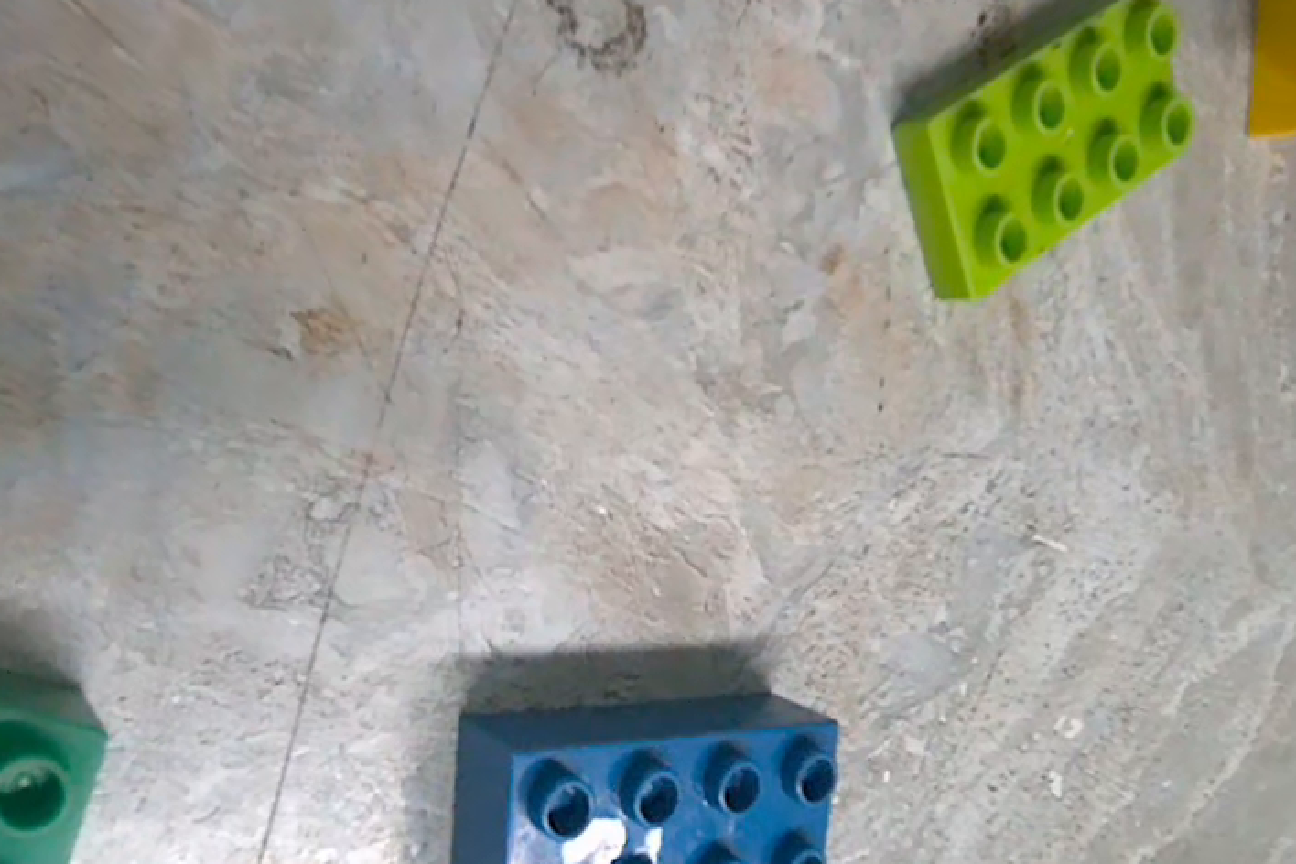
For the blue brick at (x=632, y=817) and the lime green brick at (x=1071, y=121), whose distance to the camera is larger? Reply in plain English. Given the blue brick at (x=632, y=817) and the lime green brick at (x=1071, y=121), the farther one from the lens is the lime green brick.
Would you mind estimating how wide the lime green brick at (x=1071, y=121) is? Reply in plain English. Measured across, the lime green brick at (x=1071, y=121) comes to 3.1 cm.
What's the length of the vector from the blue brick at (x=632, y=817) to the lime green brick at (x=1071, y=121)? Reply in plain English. The 3D distance between the blue brick at (x=632, y=817) and the lime green brick at (x=1071, y=121) comes to 14.2 cm.
